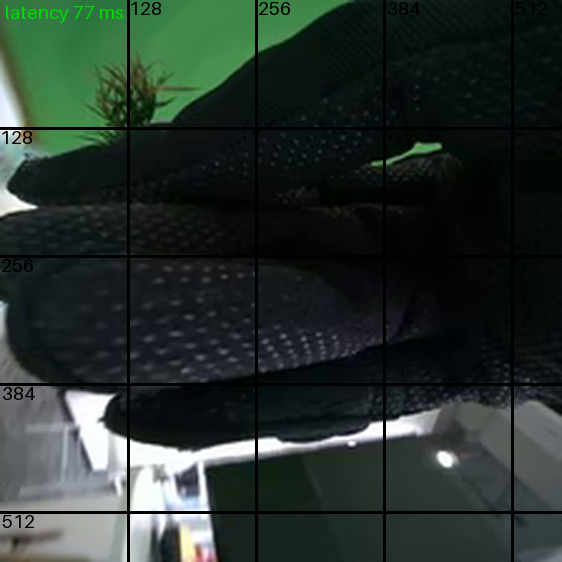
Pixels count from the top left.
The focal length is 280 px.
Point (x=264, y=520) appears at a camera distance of 655 mm.
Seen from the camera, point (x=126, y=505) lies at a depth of 548 mm.
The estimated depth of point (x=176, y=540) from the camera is 691 mm.
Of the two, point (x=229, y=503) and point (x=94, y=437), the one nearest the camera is point (x=229, y=503).
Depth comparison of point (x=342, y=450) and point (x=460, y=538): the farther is point (x=342, y=450).
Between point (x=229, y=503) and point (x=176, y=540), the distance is 124 mm.
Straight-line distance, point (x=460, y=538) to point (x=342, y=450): 226 mm.
